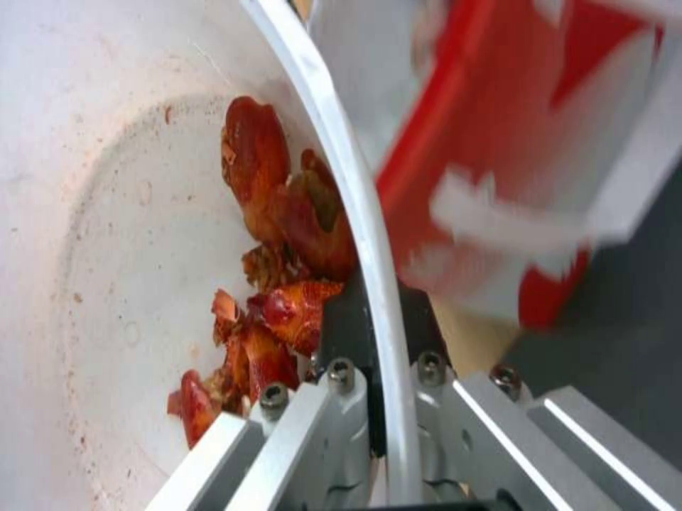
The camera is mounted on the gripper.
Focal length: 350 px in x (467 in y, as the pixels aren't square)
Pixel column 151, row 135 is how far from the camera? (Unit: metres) 0.179 metres.
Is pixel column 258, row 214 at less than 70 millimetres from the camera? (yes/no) no
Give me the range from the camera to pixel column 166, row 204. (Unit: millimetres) The depth is 188 millimetres.
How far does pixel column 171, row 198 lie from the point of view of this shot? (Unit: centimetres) Maybe 18.8 centimetres.
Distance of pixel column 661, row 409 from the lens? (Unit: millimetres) Looks like 314 millimetres.
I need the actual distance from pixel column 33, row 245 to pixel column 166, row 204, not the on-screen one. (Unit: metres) I get 0.066 metres.
